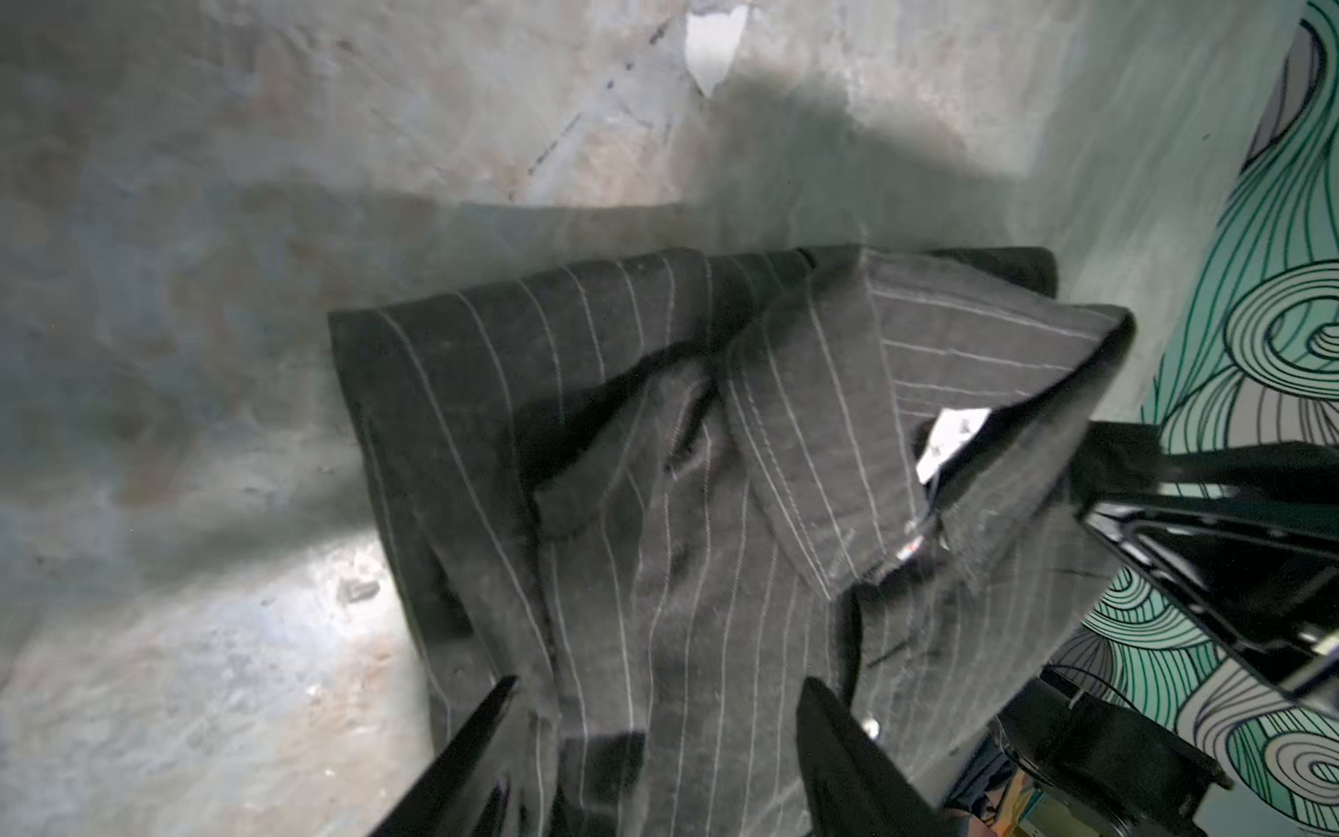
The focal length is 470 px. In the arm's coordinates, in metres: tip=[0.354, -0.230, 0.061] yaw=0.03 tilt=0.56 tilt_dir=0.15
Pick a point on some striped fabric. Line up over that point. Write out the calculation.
Striped fabric: pixel (727, 594)
Going straight down, the gripper lands at: (605, 625)
Gap right in the image ≈ 0.043 m
Gap up in the image ≈ -0.015 m, after correcting for the viewing angle (in raw pixels, the point is above the landing spot)
Image right, in the arm's axes = (cos(yaw), sin(yaw)) = (cos(0.03), sin(0.03)) = (1.000, 0.030)
Image up, in the arm's axes = (-sin(yaw), cos(yaw)) = (-0.030, 1.000)
Move = gap right × image right + gap up × image up = 0.043 × (1.000, 0.030) + (-0.015) × (-0.030, 1.000) = (0.043, -0.014) m
New position = tip + move = (0.354, -0.230) + (0.043, -0.014) = (0.397, -0.244) m
Distance to move = √(0.043² + (-0.014)²) = 0.045 m
Already lined up (within 0.02 m)? 0.045 ≥ 0.02, so no
